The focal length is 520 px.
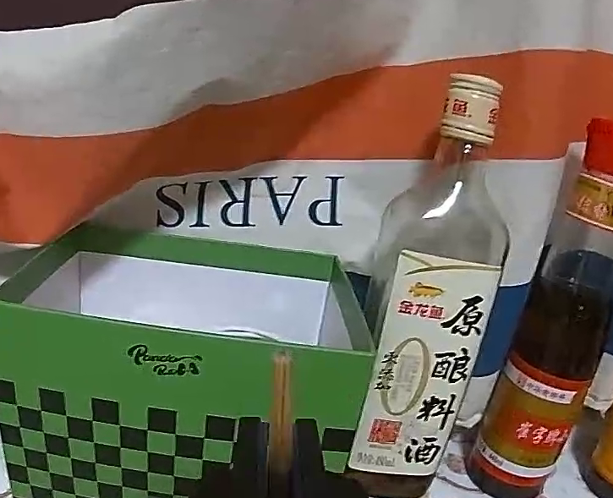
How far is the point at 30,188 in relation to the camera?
26.0 cm

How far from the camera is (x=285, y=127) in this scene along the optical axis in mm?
317

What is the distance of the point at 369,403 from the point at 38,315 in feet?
0.607

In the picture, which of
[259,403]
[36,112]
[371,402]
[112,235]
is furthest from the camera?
[112,235]

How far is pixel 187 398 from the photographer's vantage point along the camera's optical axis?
0.702 ft

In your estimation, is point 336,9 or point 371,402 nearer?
point 336,9

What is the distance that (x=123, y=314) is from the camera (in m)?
0.336

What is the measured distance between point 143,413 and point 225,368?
4.5 cm

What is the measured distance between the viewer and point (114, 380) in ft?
0.687

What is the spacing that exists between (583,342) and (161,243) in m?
0.278

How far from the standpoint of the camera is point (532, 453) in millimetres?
302

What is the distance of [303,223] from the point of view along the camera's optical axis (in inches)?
13.61

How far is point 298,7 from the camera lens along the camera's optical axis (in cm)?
24.8

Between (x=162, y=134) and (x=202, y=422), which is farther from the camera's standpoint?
(x=162, y=134)

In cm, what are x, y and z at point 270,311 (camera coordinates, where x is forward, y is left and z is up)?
(34.3, 2.4, -4.1)

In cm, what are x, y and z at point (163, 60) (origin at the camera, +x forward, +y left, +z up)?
(23.4, 6.7, 9.3)

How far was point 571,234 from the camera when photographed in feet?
0.942

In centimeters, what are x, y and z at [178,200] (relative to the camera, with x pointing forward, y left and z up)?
(33.7, 8.4, 3.3)

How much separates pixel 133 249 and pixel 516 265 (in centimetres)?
24.5

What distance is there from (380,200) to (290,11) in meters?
0.143

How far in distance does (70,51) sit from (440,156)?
20.0 centimetres

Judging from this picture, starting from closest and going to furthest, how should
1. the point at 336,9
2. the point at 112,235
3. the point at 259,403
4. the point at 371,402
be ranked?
the point at 259,403, the point at 336,9, the point at 371,402, the point at 112,235
